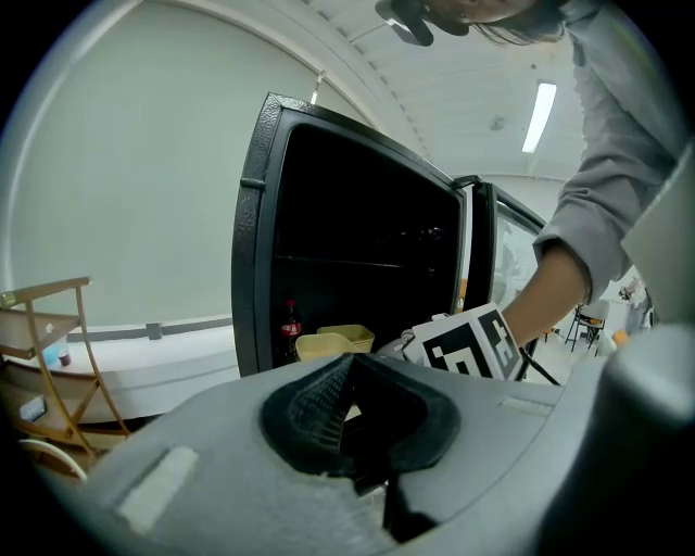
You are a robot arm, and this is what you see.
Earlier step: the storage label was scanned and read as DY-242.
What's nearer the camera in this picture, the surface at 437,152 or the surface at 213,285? the surface at 213,285
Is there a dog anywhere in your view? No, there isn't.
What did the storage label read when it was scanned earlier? The storage label read DY-242.
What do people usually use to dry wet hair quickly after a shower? A hair dryer.
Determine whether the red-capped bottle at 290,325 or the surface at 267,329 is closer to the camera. the surface at 267,329
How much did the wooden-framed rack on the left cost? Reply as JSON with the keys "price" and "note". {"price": null, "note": "I can't tell the price from the photo"}
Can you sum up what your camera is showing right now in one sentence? A gripper points toward an open black fridge with a dark interior, while a person in a light grey long-sleeved top reaches in from the right.
